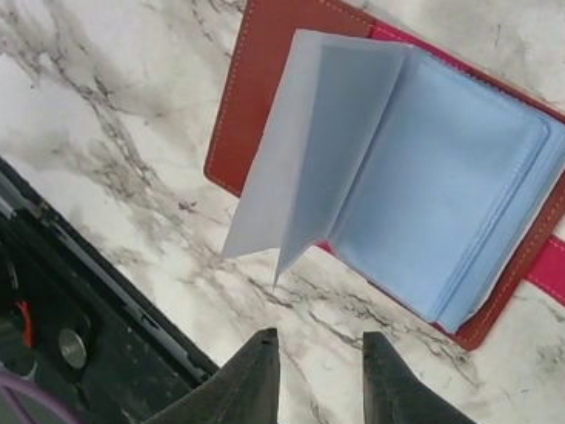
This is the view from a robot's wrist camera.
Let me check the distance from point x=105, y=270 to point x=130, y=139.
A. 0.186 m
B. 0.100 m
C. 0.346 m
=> B
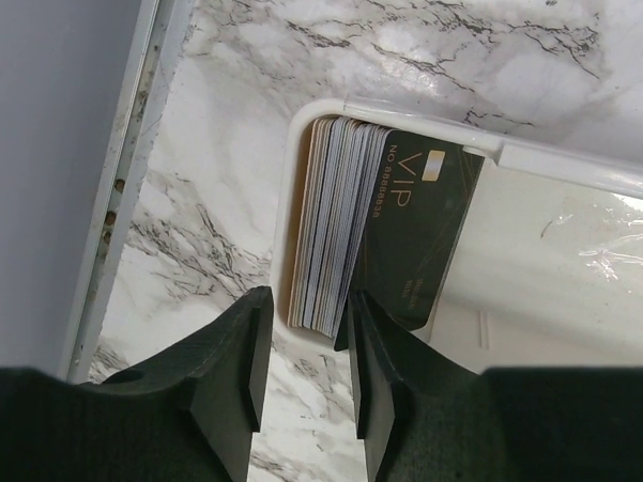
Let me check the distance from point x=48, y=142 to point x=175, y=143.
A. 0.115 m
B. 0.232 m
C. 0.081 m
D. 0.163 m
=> C
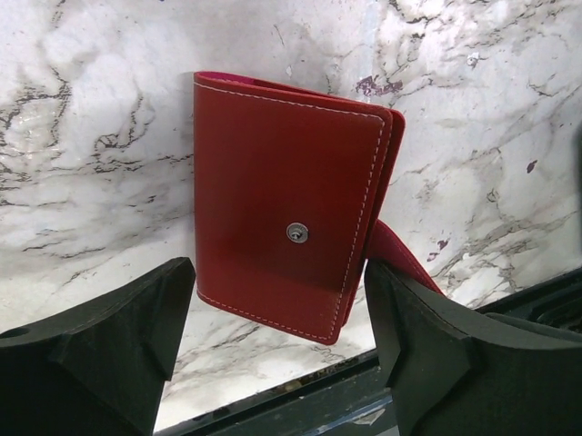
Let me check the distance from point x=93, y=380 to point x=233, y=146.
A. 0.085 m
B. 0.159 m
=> A
